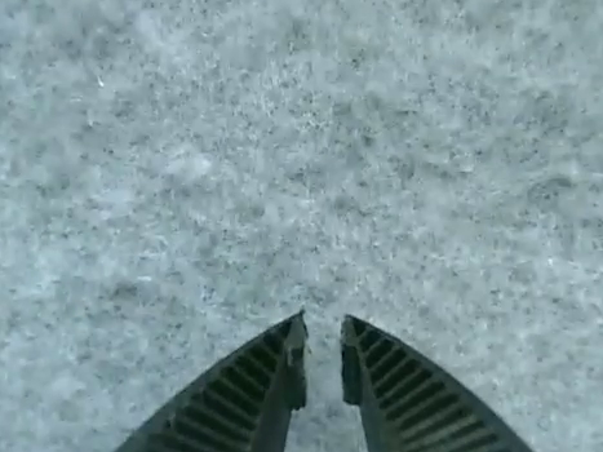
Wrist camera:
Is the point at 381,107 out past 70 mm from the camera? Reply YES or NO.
YES

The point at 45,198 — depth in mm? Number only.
146

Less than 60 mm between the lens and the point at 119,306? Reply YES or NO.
NO

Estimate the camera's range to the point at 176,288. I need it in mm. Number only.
139

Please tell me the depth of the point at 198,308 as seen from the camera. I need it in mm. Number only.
138

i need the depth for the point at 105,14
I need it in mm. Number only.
147

